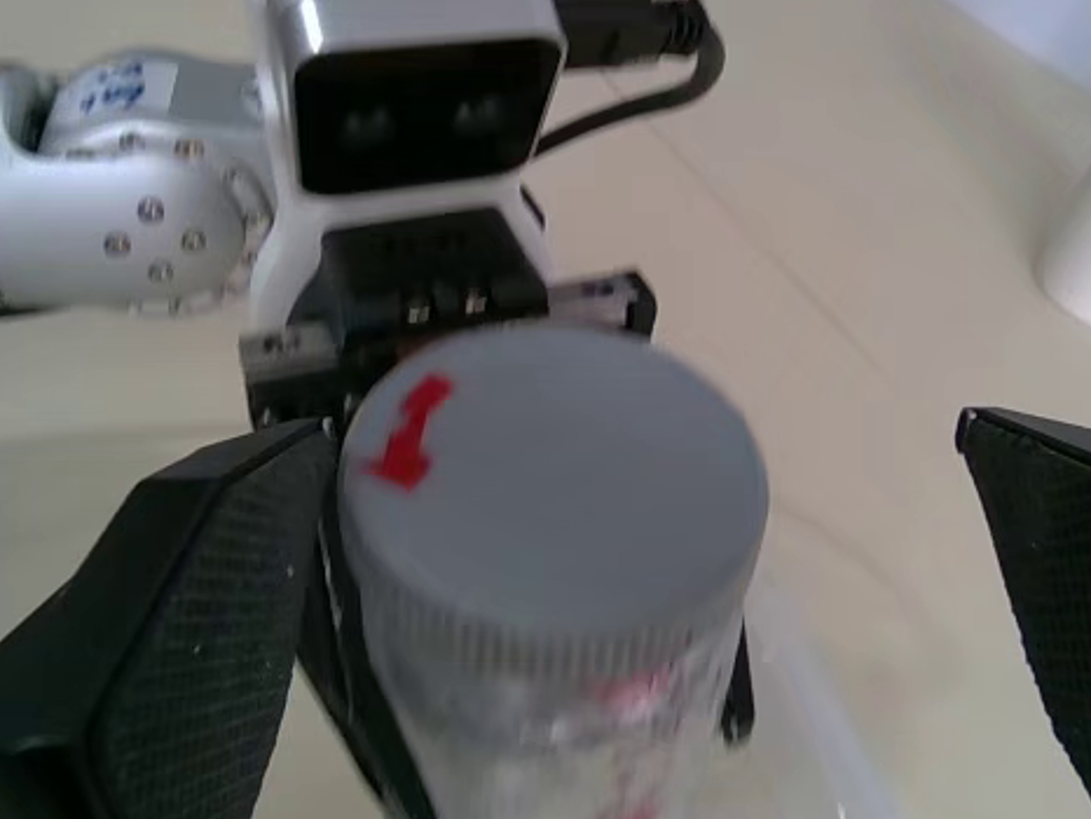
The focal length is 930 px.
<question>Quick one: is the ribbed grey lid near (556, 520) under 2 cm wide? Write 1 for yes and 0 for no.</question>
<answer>0</answer>
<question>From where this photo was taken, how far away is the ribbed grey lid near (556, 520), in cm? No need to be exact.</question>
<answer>10</answer>
